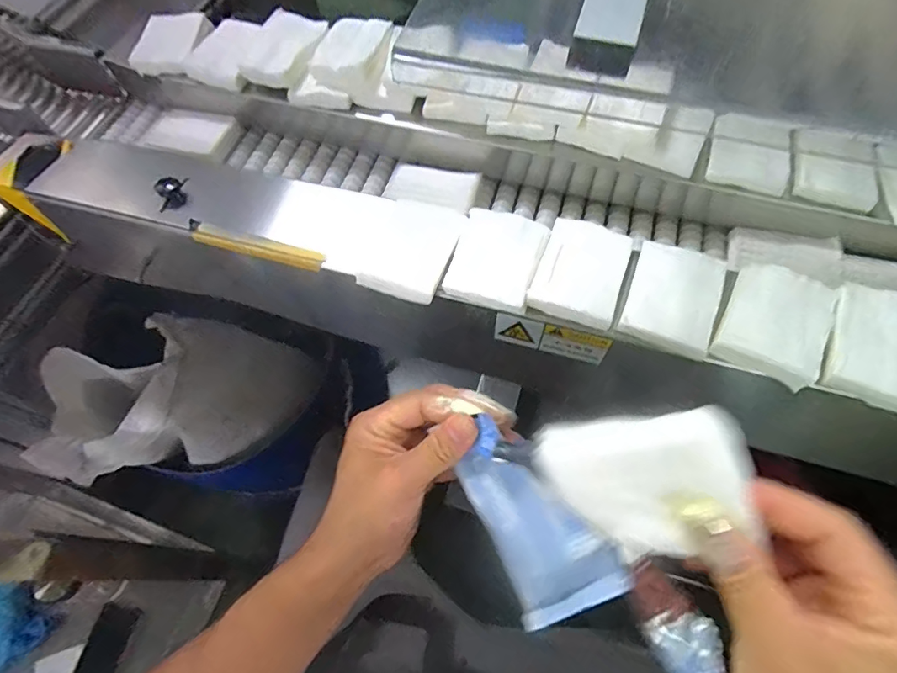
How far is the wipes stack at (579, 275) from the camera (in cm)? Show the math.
Endpoints: (593, 223), (565, 320)
Actual span ≈ 9.0 cm
Apparent span = √((593 − 565)² + (320 − 223)²) = 101 px
Focal length ≈ 480 px
Distance from the camera = focal length × actual span / apparent span = 480 × 9.0 / 101 = 42.8 cm
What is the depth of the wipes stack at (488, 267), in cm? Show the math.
Endpoints: (513, 213), (482, 306)
Actual span ≈ 8.9 cm
Apparent span = √((513 − 482)² + (306 − 213)²) = 98 px
Distance from the camera = focal length × actual span / apparent span = 480 × 8.9 / 98 = 43.6 cm
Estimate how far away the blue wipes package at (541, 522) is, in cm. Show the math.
Endpoints: (479, 413), (570, 617)
Actual span ≈ 14.0 cm
Apparent span = √((570 − 479)² + (617 − 413)²) = 223 px
Distance from the camera = focal length × actual span / apparent span = 480 × 14.0 / 223 = 30.1 cm
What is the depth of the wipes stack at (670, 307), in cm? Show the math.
Endpoints: (690, 250), (660, 349)
Actual span ≈ 8.8 cm
Apparent span = √((690 − 660)² + (349 − 250)²) = 103 px
Distance from the camera = focal length × actual span / apparent span = 480 × 8.8 / 103 = 41.0 cm
